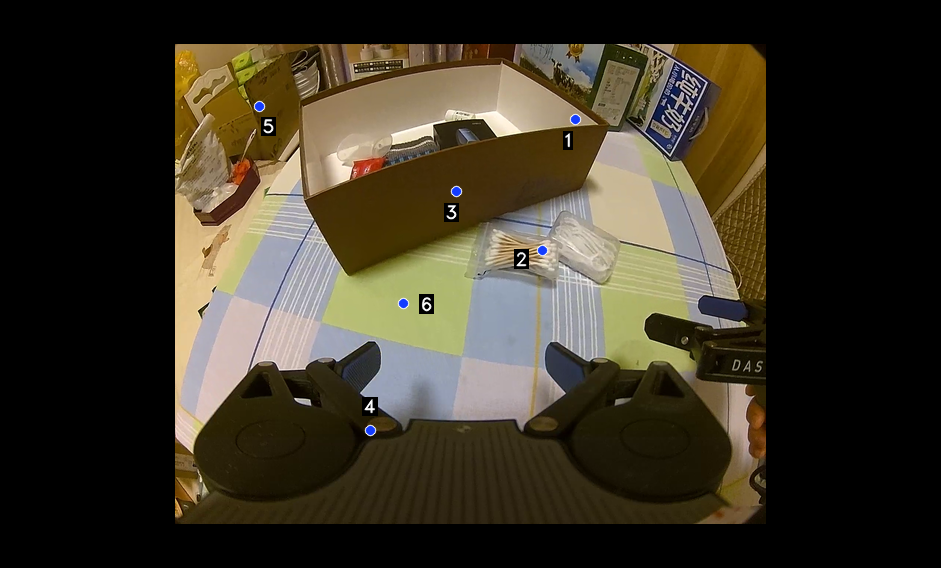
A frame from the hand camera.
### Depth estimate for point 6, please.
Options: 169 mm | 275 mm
275 mm

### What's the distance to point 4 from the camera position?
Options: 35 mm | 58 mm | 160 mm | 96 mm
58 mm

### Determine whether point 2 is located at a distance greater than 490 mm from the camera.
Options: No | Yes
No

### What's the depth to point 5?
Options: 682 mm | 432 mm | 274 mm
682 mm

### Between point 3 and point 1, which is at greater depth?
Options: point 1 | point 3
point 1

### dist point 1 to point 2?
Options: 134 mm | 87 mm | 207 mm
207 mm

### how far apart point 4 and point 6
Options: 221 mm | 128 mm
221 mm

